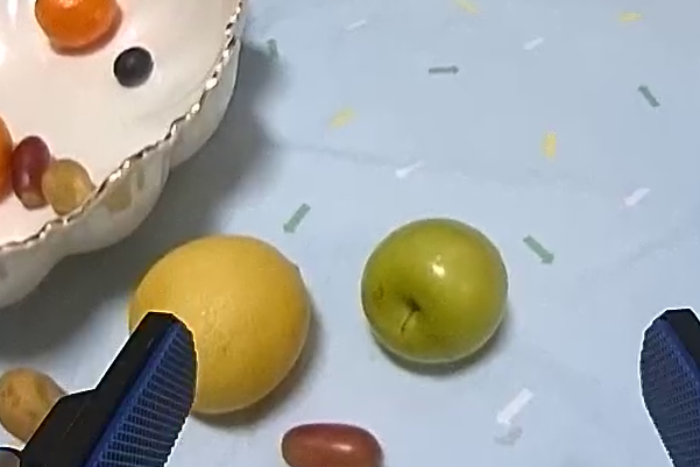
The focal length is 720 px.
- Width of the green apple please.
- Around 4.6 centimetres across.
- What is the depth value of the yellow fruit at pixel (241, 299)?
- I'd say 20.3 centimetres.
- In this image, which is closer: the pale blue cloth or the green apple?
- The green apple is nearer the lens.
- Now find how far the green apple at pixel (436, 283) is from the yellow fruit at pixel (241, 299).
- About 5.9 centimetres, straight-line.
